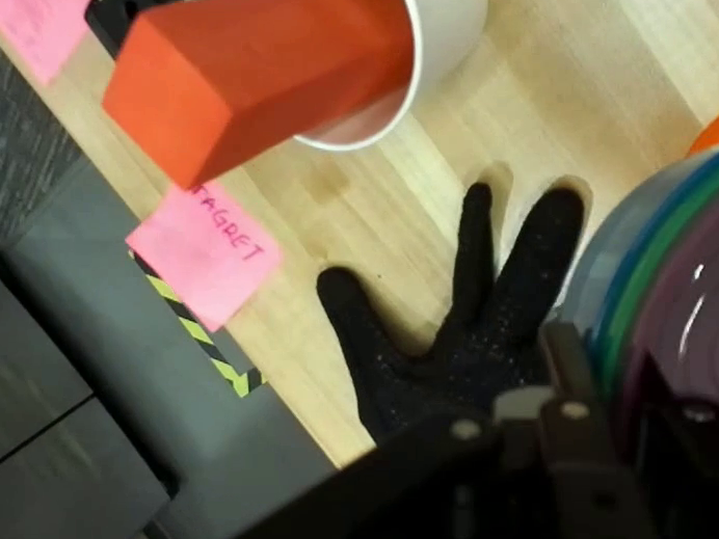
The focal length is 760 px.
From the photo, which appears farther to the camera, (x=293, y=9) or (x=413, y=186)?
(x=413, y=186)

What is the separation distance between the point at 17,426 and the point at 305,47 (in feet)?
8.176

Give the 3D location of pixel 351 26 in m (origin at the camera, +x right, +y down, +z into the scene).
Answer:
(-0.002, -0.082, 0.261)

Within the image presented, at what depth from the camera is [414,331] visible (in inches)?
16.54

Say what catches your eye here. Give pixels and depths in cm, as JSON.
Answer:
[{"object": "red block", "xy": [259, 65], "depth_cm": 22.5}, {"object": "black glove", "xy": [457, 368], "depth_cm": 38.2}, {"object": "white cup", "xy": [453, 14], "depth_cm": 28.7}]

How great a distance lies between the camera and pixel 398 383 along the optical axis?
1.345 feet

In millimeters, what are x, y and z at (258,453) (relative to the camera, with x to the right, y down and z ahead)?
(-313, 581, 2443)

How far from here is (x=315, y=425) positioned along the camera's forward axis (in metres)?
0.499

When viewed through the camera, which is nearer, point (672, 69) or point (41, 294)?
point (672, 69)

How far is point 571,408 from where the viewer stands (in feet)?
0.402

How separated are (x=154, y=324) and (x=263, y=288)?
6.695ft

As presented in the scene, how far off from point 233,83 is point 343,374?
0.903 ft

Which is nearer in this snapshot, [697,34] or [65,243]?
[697,34]

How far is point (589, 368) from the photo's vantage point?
0.468 ft

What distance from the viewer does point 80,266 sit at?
248.9 centimetres

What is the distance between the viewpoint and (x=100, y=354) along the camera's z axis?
264.3 centimetres

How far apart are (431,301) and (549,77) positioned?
13.8 cm

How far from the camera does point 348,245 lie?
419 mm
